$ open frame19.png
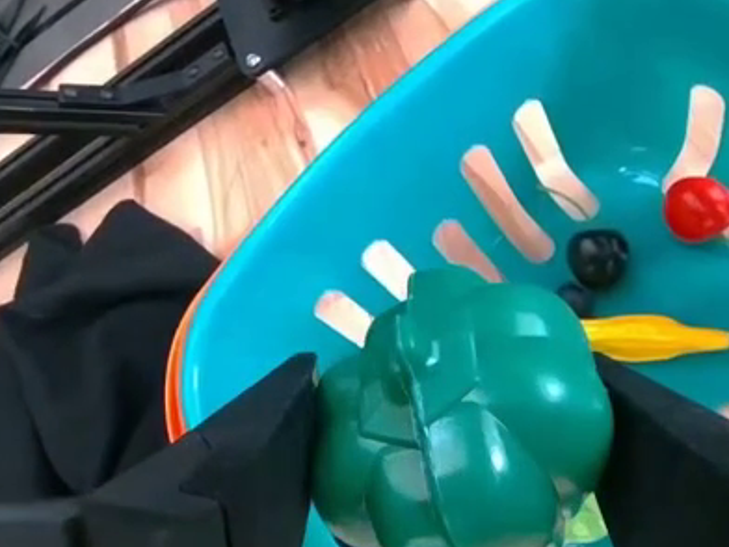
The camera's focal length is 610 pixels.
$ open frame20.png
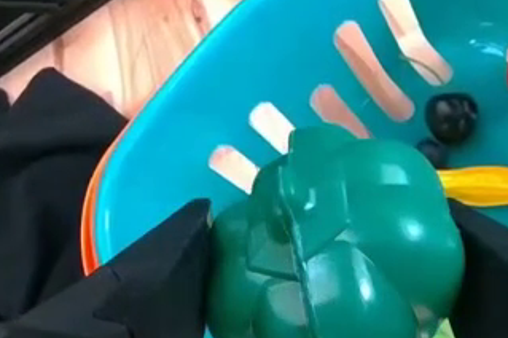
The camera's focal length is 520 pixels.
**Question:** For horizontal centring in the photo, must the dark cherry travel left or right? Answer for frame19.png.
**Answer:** left

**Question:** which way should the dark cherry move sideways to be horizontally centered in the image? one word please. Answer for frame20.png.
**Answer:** left

